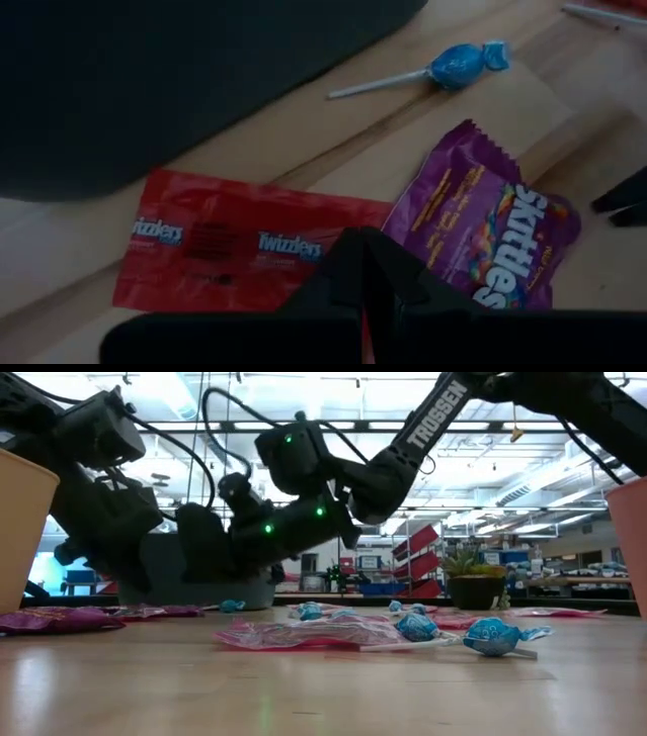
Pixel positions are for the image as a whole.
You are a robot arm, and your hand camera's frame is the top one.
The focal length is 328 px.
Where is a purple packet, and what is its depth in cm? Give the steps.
Location: (485, 240)
Endpoints: (419, 170), (552, 277)
Apparent size = sqrt((552 - 419)^2 + (277 - 170)^2) = 171 px
Actual size ≈ 7.2 cm
Distance from the camera = focal length * actual size / apparent size = 328 * 7.2 / 171 = 13.8 cm
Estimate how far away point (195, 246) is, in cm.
13.4
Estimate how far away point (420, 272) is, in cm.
7.2
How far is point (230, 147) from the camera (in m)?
0.153
